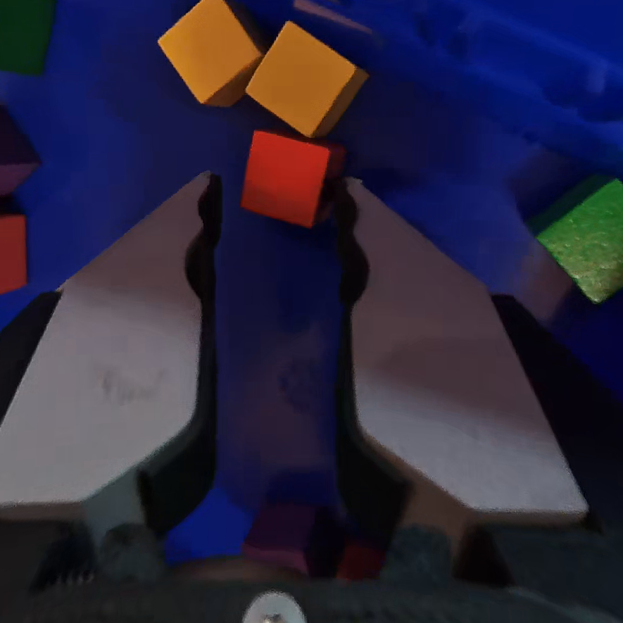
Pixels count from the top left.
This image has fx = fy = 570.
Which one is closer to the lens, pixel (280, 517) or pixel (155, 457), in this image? pixel (155, 457)
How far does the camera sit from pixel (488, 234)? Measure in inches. 5.9
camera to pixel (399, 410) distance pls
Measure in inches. 3.1
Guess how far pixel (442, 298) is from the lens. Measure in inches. 3.7
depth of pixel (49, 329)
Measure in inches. 3.4
